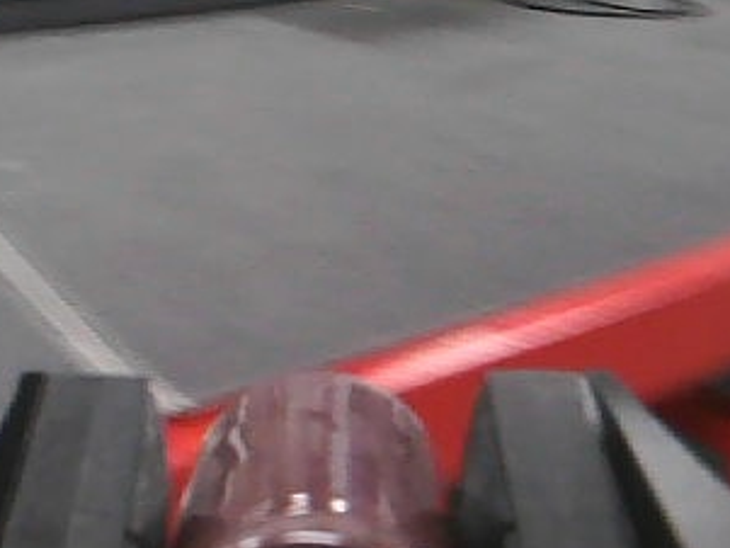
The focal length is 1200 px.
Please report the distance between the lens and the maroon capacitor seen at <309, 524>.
9.7 cm
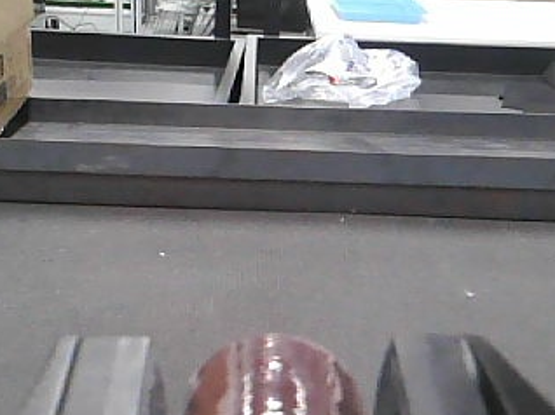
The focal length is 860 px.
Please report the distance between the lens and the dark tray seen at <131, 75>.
167.2 cm
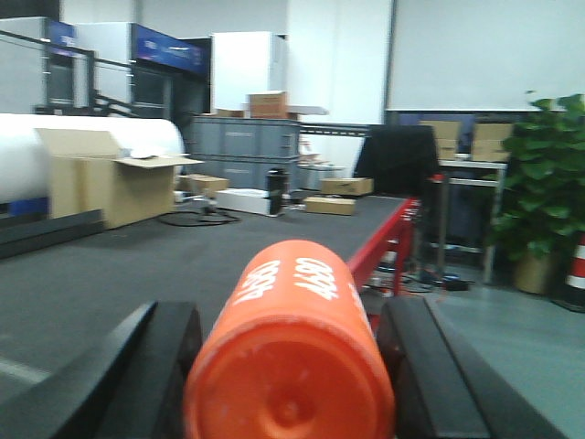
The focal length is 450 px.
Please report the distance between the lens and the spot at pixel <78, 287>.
101.9 cm
